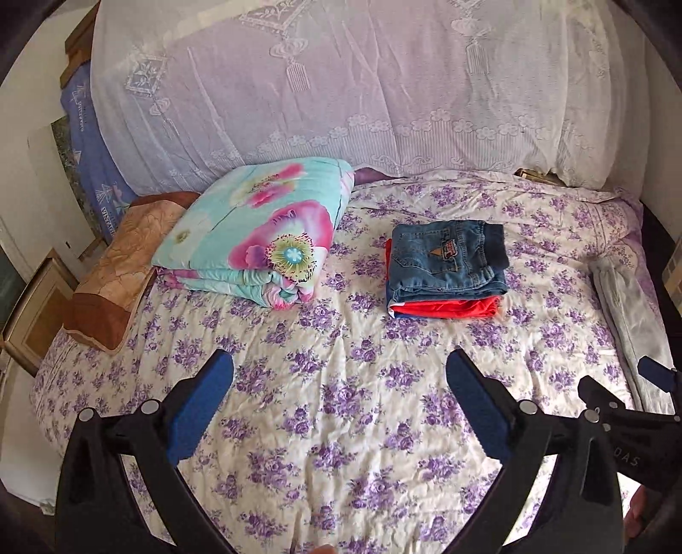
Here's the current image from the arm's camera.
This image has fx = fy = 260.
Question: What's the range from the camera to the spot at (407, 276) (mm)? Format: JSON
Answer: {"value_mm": 420}

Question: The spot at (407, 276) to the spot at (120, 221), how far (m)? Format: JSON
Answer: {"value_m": 0.959}

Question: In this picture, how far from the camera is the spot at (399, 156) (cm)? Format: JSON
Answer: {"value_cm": 64.4}

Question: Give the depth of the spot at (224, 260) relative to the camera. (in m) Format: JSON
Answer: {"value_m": 0.468}

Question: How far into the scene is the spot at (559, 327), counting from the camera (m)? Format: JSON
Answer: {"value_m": 0.372}

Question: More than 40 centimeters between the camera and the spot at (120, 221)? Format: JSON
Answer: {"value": true}

